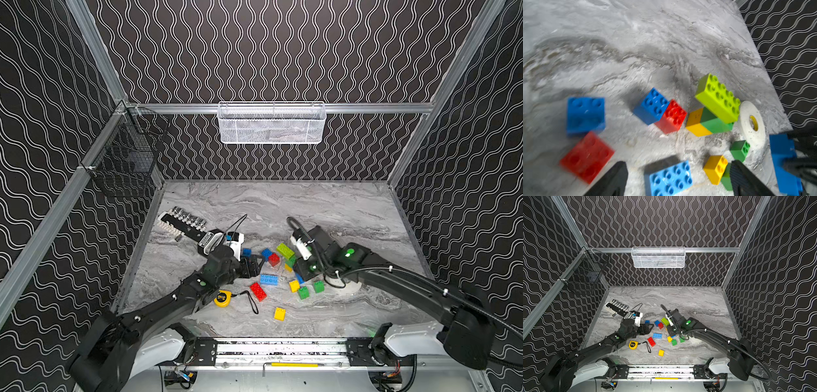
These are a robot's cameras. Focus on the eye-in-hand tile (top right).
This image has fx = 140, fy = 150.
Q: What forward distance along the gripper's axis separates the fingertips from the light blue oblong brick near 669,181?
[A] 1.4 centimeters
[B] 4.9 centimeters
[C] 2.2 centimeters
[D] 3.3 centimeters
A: [B] 4.9 centimeters
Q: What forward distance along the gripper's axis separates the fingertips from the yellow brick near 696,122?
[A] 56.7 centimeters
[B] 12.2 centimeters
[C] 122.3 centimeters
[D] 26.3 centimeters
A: [B] 12.2 centimeters
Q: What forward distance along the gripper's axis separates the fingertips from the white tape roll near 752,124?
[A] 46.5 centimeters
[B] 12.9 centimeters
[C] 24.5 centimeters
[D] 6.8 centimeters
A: [C] 24.5 centimeters
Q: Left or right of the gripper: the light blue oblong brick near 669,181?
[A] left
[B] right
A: [A] left
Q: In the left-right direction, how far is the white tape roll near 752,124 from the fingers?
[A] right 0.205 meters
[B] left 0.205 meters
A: [A] right 0.205 meters
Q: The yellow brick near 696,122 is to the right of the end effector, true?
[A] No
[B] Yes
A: [B] Yes
